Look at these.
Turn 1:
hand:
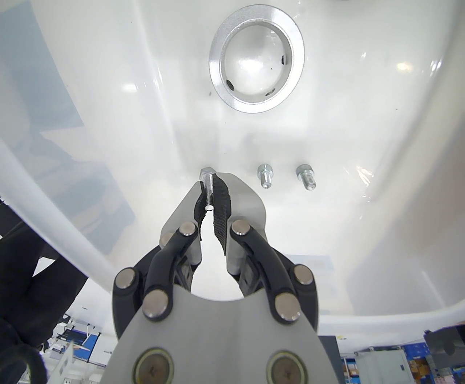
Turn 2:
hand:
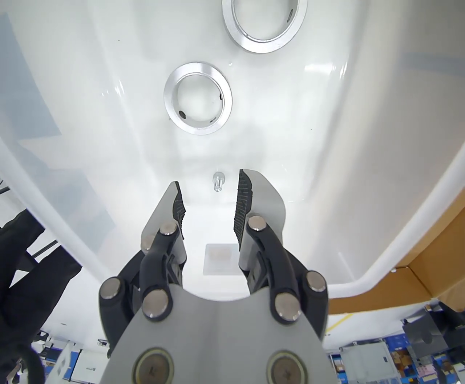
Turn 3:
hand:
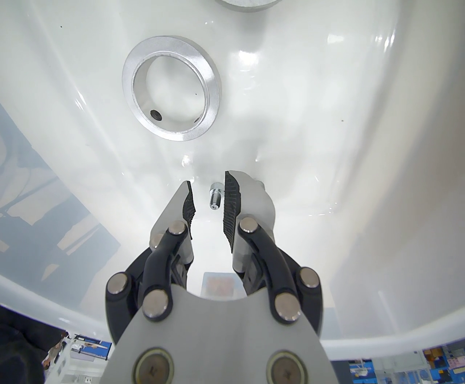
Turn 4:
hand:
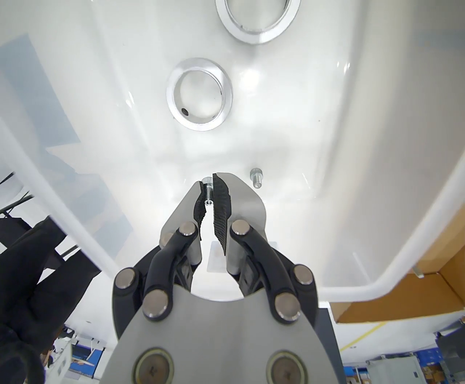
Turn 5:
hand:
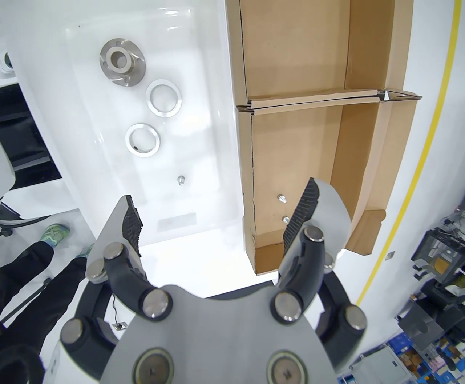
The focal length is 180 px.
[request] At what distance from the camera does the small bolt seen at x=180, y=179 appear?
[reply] 306 mm.
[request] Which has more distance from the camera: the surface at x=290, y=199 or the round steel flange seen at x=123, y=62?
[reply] The surface at x=290, y=199.
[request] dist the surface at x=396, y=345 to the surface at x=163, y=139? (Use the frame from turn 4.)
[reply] 5320 mm.
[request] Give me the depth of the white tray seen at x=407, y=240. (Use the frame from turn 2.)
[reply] 92 mm.
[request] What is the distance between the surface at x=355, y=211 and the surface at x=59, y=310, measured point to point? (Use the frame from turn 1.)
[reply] 976 mm.
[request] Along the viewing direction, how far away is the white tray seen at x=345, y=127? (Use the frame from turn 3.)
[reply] 105 mm.
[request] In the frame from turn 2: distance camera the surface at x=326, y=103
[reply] 137 mm.
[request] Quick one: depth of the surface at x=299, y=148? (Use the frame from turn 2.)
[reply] 162 mm.
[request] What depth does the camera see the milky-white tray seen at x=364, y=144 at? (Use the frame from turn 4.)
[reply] 140 mm.
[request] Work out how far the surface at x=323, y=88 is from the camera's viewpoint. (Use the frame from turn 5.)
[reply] 289 mm.
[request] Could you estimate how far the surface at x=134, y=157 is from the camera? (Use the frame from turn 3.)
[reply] 132 mm.
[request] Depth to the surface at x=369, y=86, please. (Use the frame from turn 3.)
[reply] 89 mm.
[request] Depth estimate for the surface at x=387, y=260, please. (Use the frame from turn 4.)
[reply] 100 mm.
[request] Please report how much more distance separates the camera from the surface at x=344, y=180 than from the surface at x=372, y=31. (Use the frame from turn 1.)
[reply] 62 mm.
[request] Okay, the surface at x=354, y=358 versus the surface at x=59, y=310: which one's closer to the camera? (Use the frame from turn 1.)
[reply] The surface at x=59, y=310.
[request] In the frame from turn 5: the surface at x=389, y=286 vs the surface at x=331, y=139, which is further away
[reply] The surface at x=389, y=286.
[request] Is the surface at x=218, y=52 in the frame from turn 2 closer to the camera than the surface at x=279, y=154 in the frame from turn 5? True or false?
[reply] True.
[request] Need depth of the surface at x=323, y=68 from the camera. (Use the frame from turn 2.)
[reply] 123 mm.
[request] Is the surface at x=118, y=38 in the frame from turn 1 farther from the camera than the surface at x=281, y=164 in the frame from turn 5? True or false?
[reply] False.
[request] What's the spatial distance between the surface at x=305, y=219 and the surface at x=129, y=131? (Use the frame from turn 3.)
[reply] 161 mm.
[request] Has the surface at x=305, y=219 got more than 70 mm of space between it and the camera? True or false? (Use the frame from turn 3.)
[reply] True.
